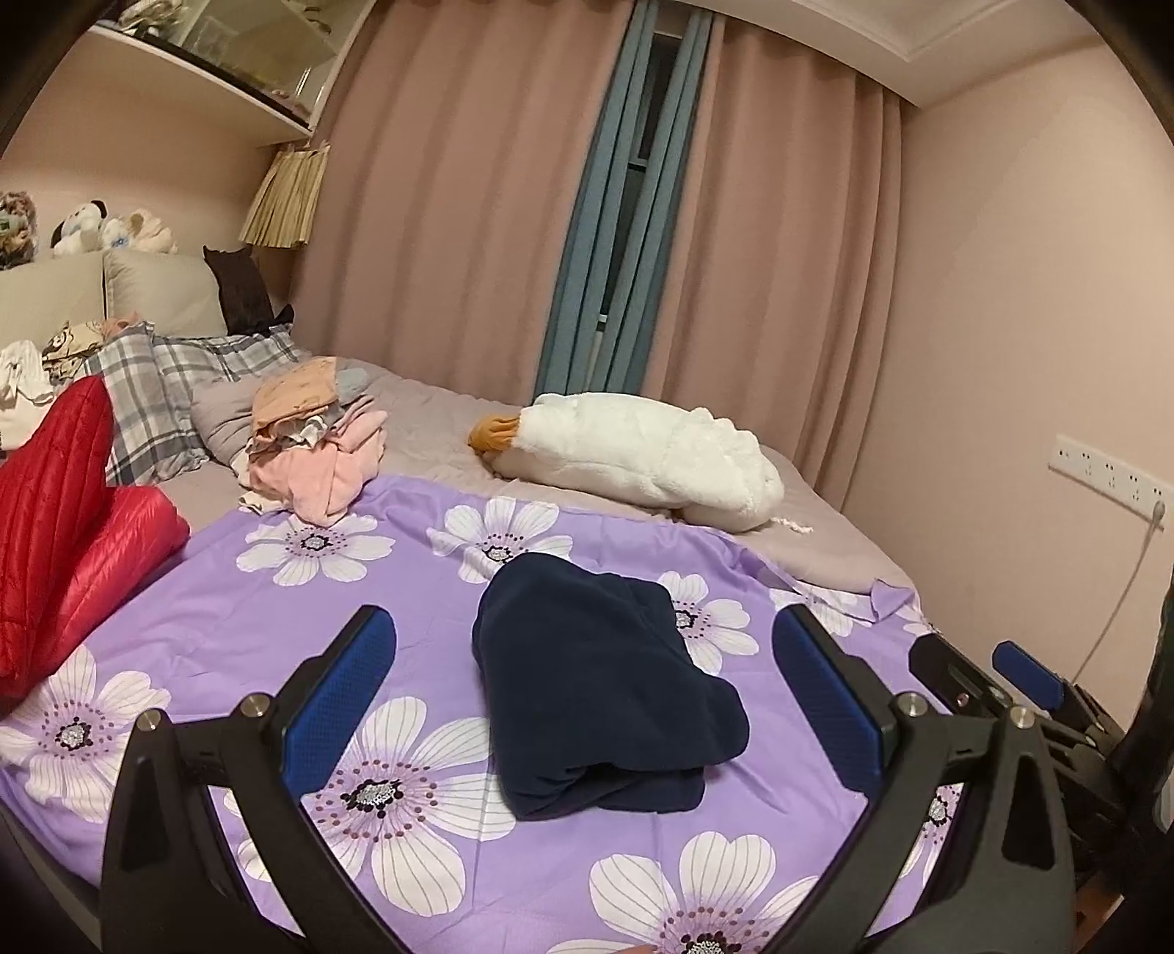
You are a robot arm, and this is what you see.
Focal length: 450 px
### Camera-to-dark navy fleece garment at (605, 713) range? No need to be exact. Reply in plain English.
309 mm from the camera.

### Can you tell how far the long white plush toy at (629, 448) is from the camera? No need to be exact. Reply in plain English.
812 mm or so.

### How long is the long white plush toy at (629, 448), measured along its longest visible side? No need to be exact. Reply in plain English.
I'd guess 567 mm.

